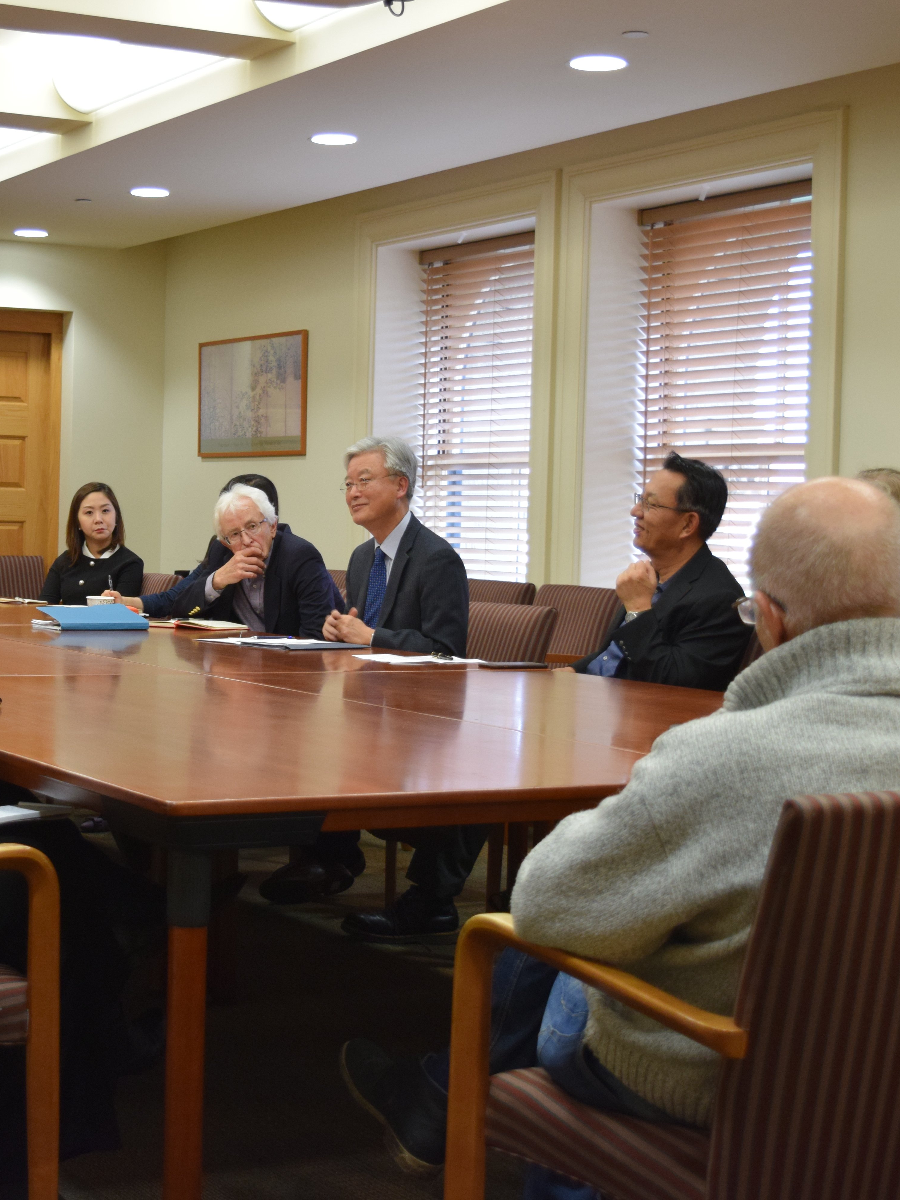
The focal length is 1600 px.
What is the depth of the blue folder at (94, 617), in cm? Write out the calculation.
Edge pixels: (38, 607), (149, 625)
Actual size ≈ 36.3 cm
Size in pixels = √((149 - 38)² + (625 - 607)²) = 112 px
Depth = focal length · actual size / size in pixels = 1600 · 36.3 / 112 = 518.6 cm
